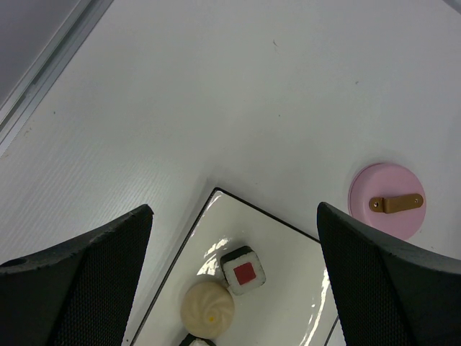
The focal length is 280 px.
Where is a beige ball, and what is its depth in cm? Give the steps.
Location: (209, 308)
Edge pixels: (183, 302), (232, 318)
Apparent size = √((232 − 183)² + (318 − 302)²) = 52 px
Real size ≈ 5.5 cm
Distance from the camera = focal length × real size / apparent size = 280 × 5.5 / 52 = 29.6 cm
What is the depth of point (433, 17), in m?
0.434
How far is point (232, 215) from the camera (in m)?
0.334
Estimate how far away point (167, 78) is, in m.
0.344
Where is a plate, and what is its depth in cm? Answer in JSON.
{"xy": [290, 310], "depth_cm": 34.5}
